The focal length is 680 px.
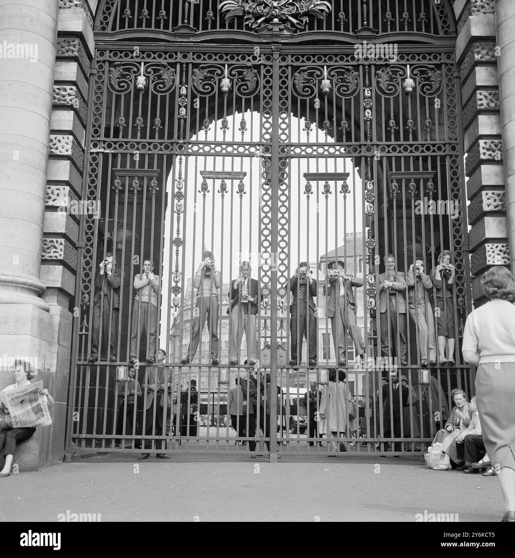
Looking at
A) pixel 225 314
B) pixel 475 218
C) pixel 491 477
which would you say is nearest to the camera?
pixel 491 477

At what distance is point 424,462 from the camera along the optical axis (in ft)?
35.3

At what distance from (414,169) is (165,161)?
620cm

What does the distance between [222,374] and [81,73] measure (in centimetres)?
1173

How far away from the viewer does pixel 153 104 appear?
1675 centimetres

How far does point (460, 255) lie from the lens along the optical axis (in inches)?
432

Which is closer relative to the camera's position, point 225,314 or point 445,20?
point 445,20

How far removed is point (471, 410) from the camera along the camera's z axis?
1000 cm

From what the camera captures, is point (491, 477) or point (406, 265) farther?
point (406, 265)

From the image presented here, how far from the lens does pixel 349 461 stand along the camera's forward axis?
36.7 ft

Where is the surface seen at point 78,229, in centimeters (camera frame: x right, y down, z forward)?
(-287, -80, 1088)

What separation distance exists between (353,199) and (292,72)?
8.77 ft

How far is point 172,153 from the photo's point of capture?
11141 millimetres

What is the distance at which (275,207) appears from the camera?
1111 cm

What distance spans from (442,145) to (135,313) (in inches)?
234

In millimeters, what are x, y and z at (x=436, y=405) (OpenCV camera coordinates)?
(3264, 2296, 12320)

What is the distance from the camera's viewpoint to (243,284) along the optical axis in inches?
436

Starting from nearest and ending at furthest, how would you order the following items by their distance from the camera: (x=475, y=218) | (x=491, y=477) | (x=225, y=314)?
(x=491, y=477)
(x=475, y=218)
(x=225, y=314)

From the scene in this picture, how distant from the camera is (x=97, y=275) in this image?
1120 cm

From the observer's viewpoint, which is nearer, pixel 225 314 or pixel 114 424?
pixel 114 424

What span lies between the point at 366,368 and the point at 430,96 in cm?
479

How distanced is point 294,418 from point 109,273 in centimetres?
1081

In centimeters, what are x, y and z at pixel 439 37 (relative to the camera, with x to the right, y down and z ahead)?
(313, -417, 1167)
